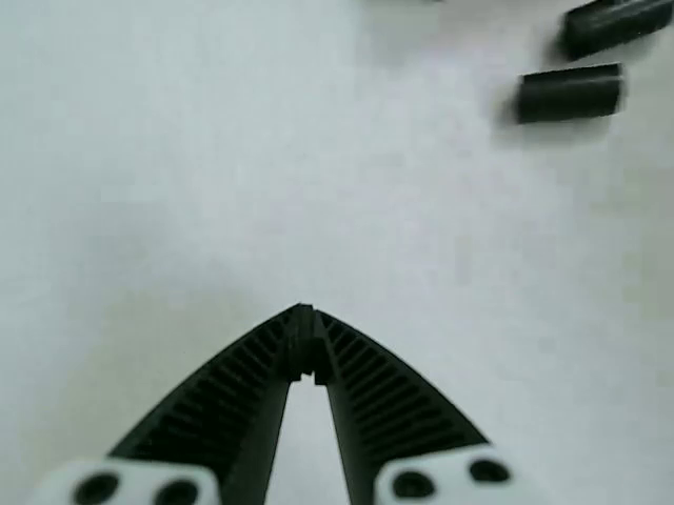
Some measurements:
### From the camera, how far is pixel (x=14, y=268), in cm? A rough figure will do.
Approximately 24 centimetres.

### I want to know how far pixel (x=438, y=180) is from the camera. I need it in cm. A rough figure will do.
Approximately 19 centimetres.

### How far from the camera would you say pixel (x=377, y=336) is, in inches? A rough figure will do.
Approximately 8 inches.

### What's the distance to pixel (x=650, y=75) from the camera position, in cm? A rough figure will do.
Approximately 18 centimetres.

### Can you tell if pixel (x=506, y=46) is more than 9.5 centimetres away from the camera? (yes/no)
Yes.

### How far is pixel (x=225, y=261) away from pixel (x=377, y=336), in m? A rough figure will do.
Approximately 0.08 metres.

